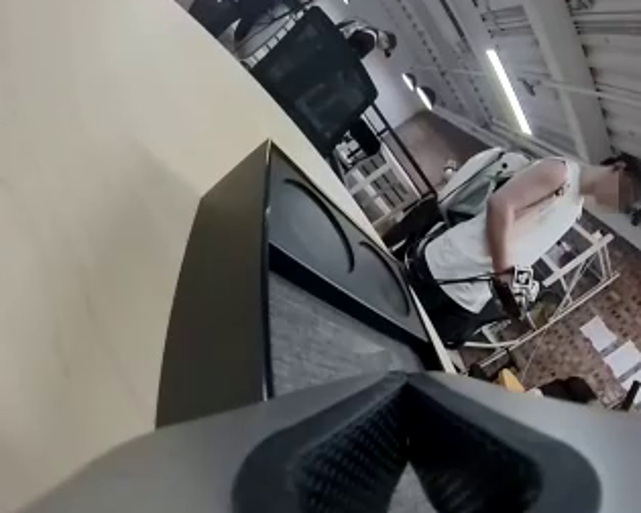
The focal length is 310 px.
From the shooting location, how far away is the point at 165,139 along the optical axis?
0.814 feet

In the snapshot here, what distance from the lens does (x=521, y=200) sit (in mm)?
870

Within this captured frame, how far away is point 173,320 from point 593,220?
3.795 metres

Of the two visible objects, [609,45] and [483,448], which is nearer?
[483,448]

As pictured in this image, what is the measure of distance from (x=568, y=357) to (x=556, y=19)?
304.3 centimetres

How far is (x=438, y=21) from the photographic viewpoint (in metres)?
3.329

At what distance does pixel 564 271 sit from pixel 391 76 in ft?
12.121

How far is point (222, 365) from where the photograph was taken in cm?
11.8

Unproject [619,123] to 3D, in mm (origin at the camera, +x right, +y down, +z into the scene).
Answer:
(2837, -1258, 1872)

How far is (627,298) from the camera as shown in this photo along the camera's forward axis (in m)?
1.864

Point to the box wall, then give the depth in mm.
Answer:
[224,320], 131 mm

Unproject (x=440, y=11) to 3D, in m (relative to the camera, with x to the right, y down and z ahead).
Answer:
(1.504, -3.429, 3.221)

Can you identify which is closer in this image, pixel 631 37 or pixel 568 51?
pixel 631 37

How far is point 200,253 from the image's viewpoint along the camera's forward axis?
18.6 centimetres

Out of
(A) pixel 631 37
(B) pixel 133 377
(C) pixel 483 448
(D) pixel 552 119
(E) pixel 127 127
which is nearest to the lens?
(C) pixel 483 448

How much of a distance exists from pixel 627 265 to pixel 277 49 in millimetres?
3307

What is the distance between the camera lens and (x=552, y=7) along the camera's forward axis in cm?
156.7

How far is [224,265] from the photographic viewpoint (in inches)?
6.13
